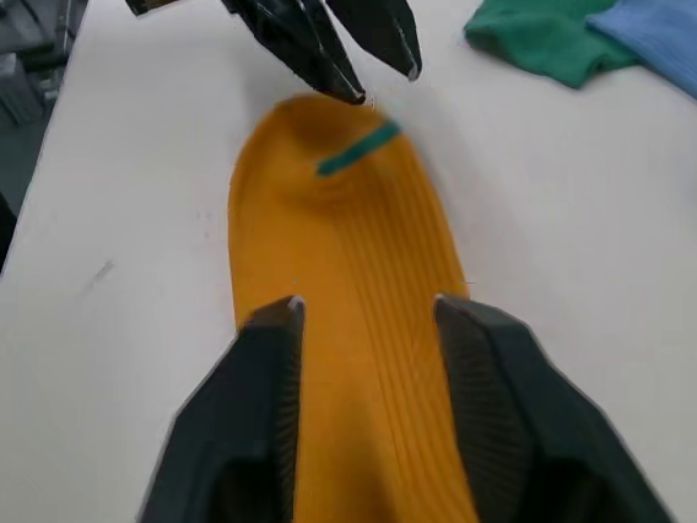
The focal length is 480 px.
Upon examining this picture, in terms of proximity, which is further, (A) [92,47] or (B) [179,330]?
(A) [92,47]

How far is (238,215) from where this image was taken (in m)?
0.186

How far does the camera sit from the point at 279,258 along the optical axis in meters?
0.177

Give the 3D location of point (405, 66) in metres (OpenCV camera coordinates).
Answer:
(0.018, -0.062, 0.153)

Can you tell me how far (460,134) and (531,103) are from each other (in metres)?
0.042

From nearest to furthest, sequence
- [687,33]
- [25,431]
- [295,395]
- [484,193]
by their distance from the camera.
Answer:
[295,395] < [25,431] < [484,193] < [687,33]

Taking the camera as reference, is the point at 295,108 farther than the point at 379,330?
Yes

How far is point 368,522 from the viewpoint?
0.124 meters

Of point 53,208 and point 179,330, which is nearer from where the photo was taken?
point 179,330

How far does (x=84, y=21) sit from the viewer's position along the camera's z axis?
31.7 centimetres

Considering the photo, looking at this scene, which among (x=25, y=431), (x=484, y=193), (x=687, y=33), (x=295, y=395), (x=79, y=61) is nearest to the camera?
(x=295, y=395)

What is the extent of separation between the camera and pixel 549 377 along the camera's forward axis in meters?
0.068

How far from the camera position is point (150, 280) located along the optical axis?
0.598 ft

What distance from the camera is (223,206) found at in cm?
20.3

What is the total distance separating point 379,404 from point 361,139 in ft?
0.362

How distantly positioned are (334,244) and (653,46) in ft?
0.638

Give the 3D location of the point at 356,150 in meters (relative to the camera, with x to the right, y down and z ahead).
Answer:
(0.003, -0.046, 0.197)

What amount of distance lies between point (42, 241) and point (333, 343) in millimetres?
140

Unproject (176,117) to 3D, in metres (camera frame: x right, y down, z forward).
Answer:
(-0.090, -0.075, 0.244)

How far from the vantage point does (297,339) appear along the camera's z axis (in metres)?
0.087

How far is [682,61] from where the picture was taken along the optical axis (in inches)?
9.12

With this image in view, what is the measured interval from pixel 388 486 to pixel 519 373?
77mm

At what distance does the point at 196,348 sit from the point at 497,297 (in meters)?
0.106
